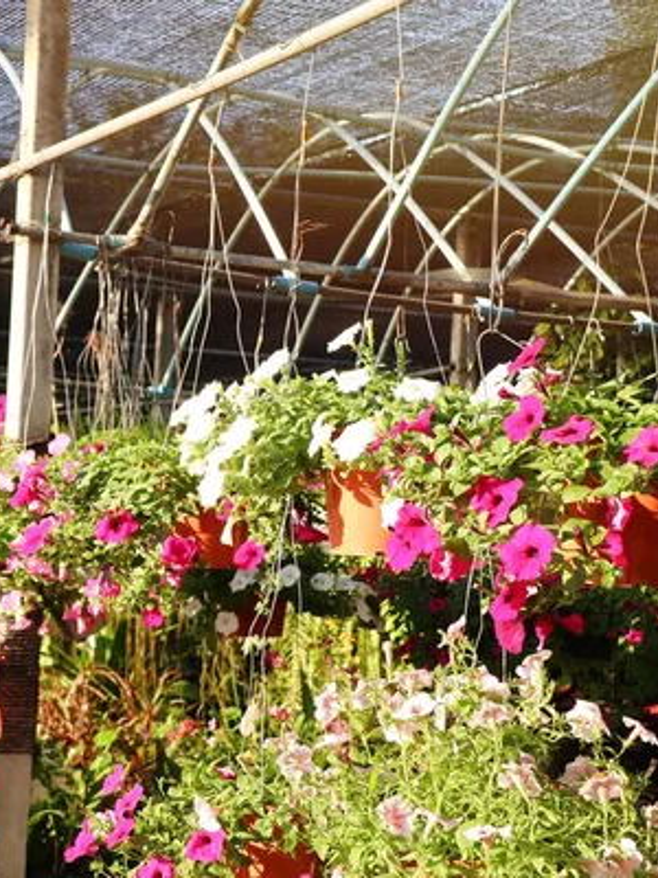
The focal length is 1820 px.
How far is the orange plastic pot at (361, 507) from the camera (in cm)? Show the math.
Endpoints: (357, 469), (357, 557)
Physical size: about 15.0 cm
Apparent size = 557 - 469 = 88 px
Depth = focal length * physical size / apparent size = 1820 * 15.0 / 88 = 310.2 cm
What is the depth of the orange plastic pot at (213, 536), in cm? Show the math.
Endpoints: (176, 524), (236, 550)
Physical size: about 13.6 cm
Apparent size = sqrt((236 - 176)^2 + (550 - 524)^2) = 65 px
Depth = focal length * physical size / apparent size = 1820 * 13.6 / 65 = 380.8 cm
